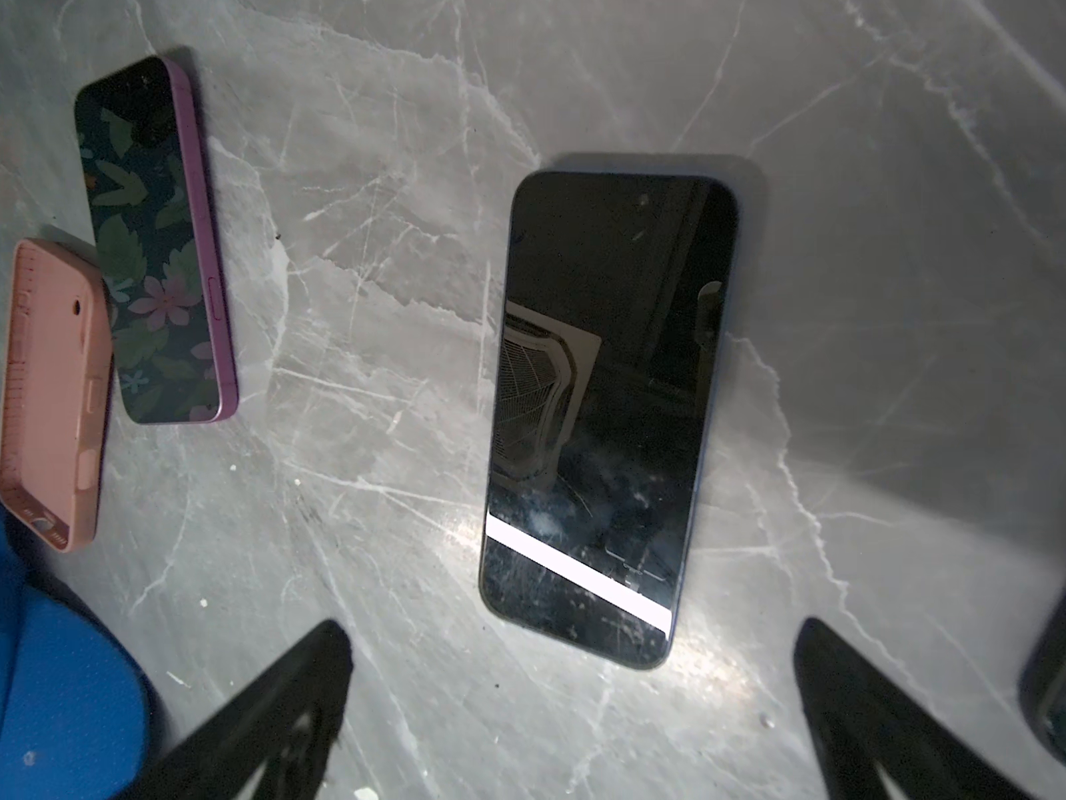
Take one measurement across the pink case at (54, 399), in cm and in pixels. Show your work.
True span ~ 14.7 cm
Edge pixels: (43, 539), (67, 251)
Apparent span = sqrt((67 - 43)**2 + (539 - 251)**2) = 289 px
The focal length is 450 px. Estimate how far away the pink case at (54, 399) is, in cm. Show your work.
Distance = focal length * true span / apparent span = 450 * 14.7 / 289 = 22.9 cm
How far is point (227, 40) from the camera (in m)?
0.187
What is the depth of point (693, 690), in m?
0.150
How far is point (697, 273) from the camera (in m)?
0.132
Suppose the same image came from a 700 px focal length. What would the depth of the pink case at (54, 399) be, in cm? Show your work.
Distance = focal length * true span / apparent span = 700 * 14.7 / 289 = 35.6 cm
